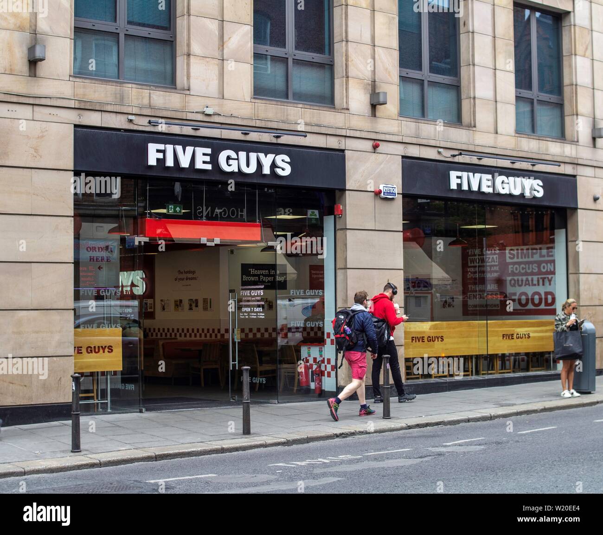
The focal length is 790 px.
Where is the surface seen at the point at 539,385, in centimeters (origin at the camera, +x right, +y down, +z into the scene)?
(511, 254, 1691)

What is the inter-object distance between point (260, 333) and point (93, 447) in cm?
500

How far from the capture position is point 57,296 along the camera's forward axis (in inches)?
469

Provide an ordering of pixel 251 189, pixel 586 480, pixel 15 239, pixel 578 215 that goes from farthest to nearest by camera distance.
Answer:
pixel 578 215 → pixel 251 189 → pixel 15 239 → pixel 586 480

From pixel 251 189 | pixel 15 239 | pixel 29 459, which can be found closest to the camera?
pixel 29 459

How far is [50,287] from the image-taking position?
11.9 m

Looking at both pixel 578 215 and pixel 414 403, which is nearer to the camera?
pixel 414 403

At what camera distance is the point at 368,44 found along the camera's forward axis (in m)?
15.1

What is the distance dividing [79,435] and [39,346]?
266 cm

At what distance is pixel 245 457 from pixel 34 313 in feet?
14.0

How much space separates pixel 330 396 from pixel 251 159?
466cm

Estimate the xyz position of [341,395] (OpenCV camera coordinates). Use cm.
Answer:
(61, 197, 1212)

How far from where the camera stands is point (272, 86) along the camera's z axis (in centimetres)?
1442

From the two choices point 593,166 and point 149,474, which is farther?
point 593,166

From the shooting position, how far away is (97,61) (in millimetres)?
12758

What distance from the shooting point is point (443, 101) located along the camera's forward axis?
16.7m

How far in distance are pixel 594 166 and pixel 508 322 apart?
14.9ft

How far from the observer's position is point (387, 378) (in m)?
11.7

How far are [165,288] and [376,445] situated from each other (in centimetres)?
883

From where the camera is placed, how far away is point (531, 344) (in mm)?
17750

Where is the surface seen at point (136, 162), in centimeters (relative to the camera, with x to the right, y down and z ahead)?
(-263, -168, 1259)

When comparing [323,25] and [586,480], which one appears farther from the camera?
[323,25]
